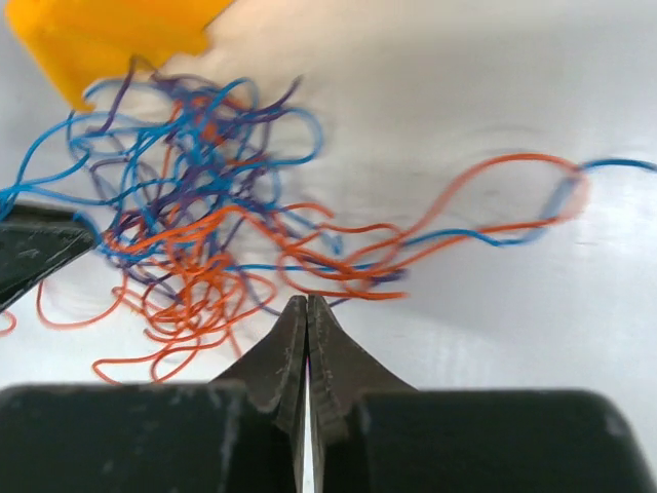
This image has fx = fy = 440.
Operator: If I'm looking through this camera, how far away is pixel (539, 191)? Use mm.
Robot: Approx. 158 mm
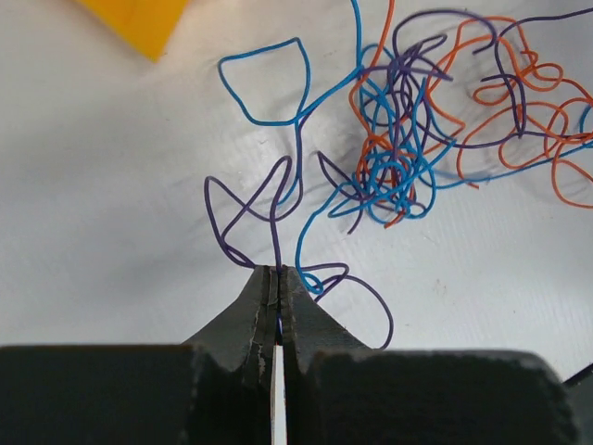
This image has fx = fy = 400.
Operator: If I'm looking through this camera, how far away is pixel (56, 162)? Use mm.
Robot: Approx. 183 mm
